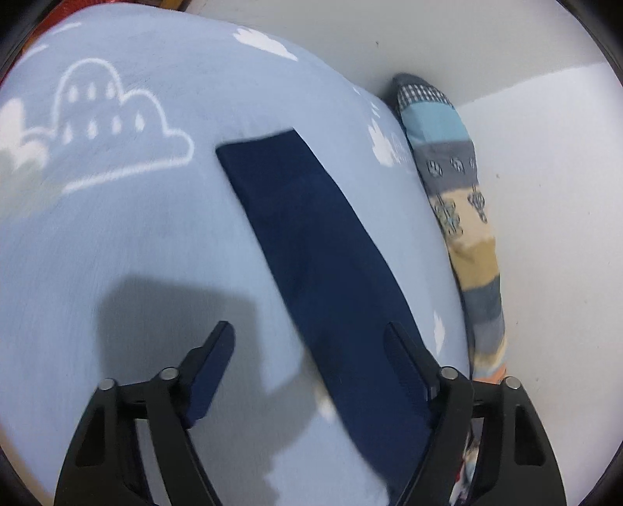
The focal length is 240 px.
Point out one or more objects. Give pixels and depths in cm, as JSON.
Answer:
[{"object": "bedsheet", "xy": [136, 234], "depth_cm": 9.6}]

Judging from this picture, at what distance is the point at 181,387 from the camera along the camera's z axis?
0.201ft

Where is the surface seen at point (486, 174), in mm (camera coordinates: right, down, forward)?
(795, -388, 810)

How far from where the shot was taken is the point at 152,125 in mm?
107

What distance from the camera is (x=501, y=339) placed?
53.7 centimetres

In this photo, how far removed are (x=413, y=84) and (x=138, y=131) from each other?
68.6cm

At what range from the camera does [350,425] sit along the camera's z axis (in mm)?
164

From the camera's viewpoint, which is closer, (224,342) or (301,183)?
(224,342)

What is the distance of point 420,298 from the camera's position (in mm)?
334

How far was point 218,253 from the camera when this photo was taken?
12.7cm

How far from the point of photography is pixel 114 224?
8.7cm

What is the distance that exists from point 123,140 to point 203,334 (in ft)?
0.40

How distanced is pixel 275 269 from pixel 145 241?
8.5 cm

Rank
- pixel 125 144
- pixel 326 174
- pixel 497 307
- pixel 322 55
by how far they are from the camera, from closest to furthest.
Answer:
pixel 125 144, pixel 326 174, pixel 322 55, pixel 497 307

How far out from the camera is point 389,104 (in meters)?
0.58

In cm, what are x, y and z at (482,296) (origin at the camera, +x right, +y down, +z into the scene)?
(47.6, 9.8, 53.1)

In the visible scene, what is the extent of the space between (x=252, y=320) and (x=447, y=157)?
616 mm
